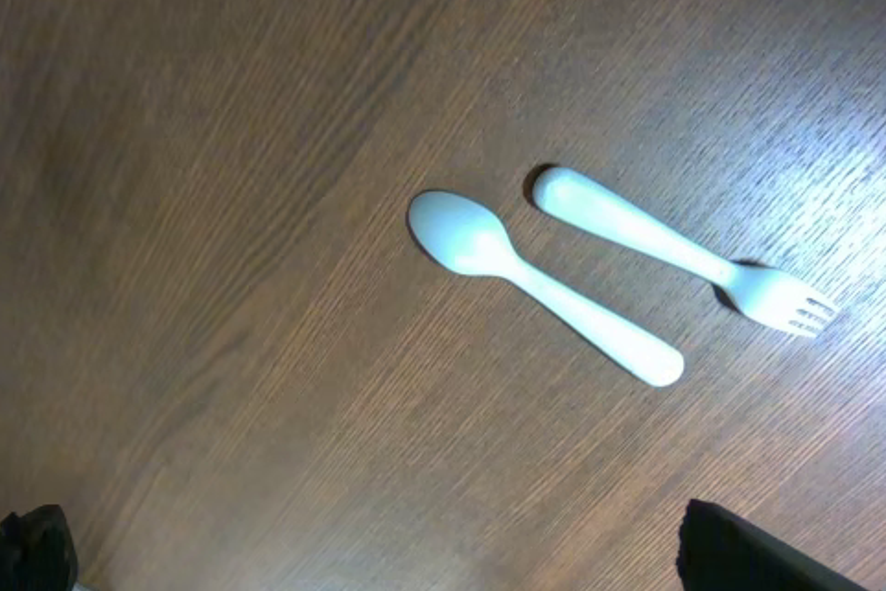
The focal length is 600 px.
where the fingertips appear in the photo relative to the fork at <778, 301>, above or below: Below
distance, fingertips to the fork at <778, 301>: 10.7 inches
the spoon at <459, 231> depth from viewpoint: 11.1 inches
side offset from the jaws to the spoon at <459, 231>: Right: 1.8 inches
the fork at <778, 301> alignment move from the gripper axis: Right: 7.6 inches and down: 1.4 inches
